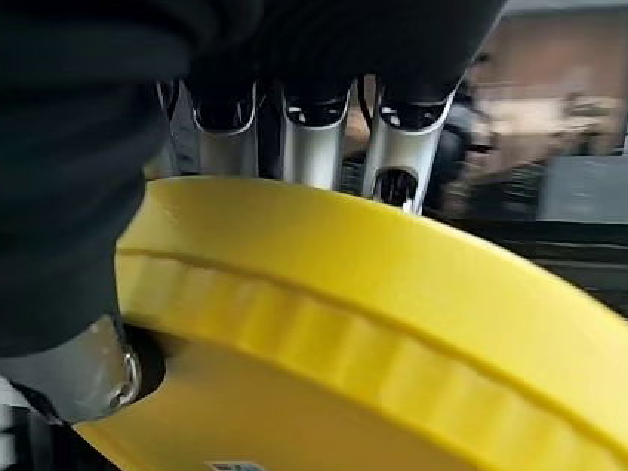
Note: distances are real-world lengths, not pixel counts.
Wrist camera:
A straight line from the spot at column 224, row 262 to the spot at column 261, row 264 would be 0.3 inches long.
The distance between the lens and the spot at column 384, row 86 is 3.9 inches.
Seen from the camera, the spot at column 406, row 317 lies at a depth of 3.1 inches.
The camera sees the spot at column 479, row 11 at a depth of 3.0 inches.
